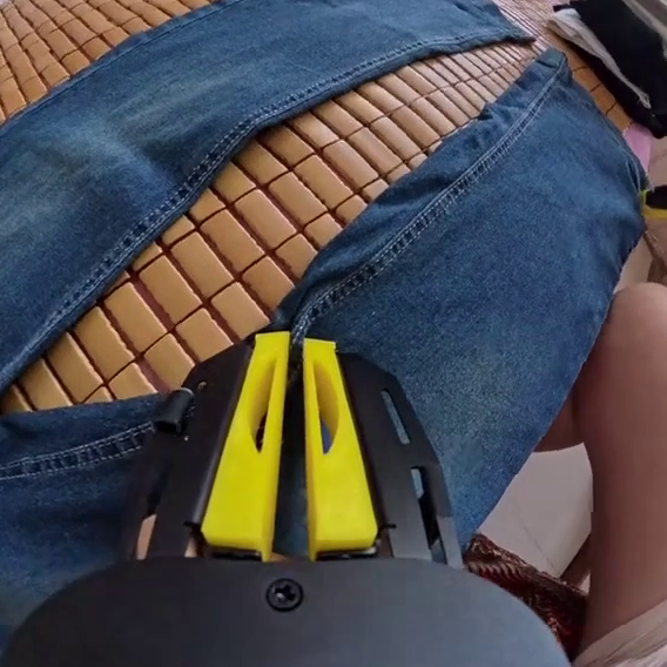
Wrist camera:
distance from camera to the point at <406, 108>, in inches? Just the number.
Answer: 9.8
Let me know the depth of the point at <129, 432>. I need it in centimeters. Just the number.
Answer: 15.5
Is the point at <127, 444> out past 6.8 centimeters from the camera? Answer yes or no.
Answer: yes
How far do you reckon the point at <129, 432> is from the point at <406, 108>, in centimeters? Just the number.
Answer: 32.3
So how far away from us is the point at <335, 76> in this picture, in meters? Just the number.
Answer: 0.234
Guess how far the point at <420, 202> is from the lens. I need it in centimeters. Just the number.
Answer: 21.8
